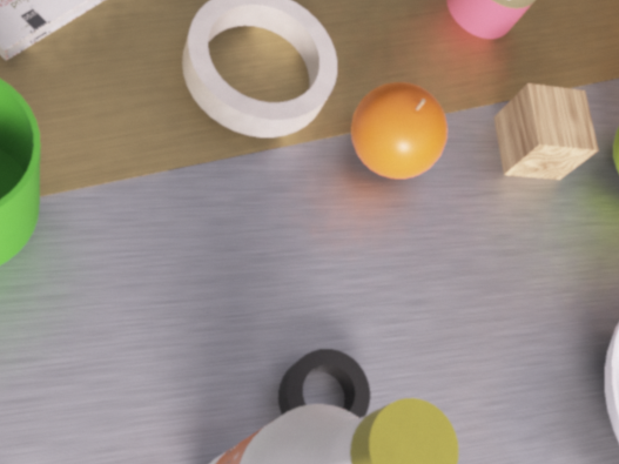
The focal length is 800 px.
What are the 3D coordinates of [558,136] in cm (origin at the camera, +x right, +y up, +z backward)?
(17.4, 6.7, -55.3)

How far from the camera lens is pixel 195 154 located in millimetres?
519

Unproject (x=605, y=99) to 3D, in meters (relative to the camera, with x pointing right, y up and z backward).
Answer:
(0.245, 0.110, -0.650)

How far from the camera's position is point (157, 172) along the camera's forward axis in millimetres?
507

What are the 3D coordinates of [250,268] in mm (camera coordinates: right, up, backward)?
(-36, -23, -502)

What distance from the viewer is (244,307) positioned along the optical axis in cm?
49.2

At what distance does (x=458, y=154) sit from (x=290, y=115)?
137 millimetres

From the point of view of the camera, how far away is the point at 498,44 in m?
0.635

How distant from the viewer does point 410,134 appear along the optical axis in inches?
19.95

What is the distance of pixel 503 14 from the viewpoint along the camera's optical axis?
60.5cm

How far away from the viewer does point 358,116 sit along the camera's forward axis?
52.3cm

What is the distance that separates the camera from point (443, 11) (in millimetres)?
630

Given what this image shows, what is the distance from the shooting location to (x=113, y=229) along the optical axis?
1.593 feet
